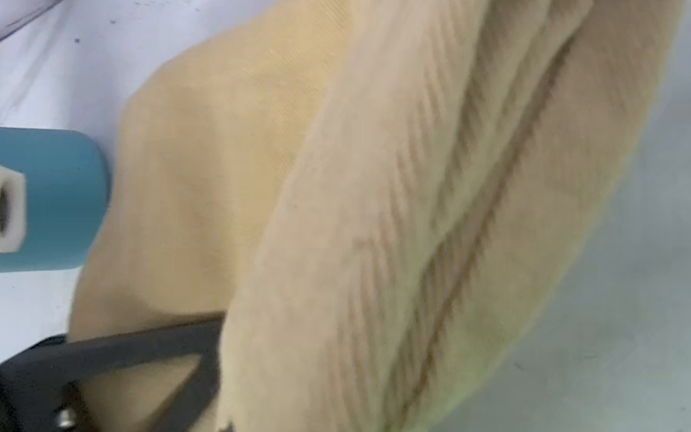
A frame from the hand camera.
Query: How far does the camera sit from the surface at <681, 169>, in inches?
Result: 6.5 inches
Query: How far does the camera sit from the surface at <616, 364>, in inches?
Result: 7.0 inches
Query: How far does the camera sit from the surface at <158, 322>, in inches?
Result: 8.2 inches
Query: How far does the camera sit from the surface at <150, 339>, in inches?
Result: 7.7 inches
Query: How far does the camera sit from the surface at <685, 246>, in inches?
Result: 6.5 inches
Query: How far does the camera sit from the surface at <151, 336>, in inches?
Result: 7.8 inches
